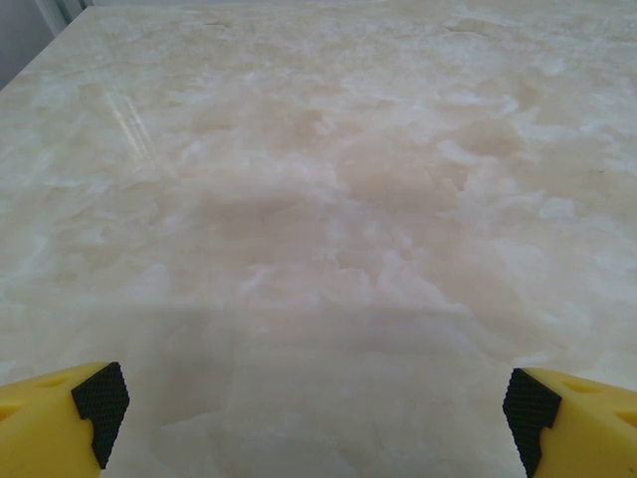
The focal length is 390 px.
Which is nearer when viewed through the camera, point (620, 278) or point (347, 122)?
point (620, 278)

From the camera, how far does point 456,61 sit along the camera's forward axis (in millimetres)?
286

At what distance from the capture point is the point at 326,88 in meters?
0.274

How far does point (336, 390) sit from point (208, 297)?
70mm

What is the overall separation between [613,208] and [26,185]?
0.323 m

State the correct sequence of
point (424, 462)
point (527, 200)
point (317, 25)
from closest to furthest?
point (424, 462), point (527, 200), point (317, 25)

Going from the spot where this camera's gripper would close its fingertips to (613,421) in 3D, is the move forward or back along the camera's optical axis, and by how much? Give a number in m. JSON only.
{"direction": "back", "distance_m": 0.028}

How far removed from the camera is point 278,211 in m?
0.206

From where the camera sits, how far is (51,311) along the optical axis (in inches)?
6.94

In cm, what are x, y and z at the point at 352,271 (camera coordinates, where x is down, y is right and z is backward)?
(1.3, 1.9, -18.0)

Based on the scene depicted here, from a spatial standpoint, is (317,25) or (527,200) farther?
(317,25)

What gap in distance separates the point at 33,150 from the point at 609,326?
32.9 centimetres

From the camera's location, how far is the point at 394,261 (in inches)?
7.16

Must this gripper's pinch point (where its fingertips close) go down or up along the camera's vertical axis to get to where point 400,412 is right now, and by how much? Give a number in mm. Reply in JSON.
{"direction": "down", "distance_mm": 28}

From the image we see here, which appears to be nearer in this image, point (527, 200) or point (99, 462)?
point (99, 462)

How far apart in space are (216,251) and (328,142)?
0.319 ft

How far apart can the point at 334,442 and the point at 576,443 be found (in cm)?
8.5

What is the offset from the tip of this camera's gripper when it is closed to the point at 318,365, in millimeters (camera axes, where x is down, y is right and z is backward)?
(14, 2, -61)

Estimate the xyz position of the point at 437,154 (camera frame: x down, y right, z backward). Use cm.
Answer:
(-5.0, 7.2, -22.5)

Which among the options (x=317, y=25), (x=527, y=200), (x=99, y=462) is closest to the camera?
(x=99, y=462)

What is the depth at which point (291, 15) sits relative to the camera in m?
0.350

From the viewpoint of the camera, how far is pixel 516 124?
0.237m

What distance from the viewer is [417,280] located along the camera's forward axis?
0.175 m

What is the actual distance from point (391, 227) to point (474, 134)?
0.091 metres

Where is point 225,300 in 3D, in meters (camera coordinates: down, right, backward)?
(0.026, -0.039, -0.175)

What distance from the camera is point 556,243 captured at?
7.19 inches

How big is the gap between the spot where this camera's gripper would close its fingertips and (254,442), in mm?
62
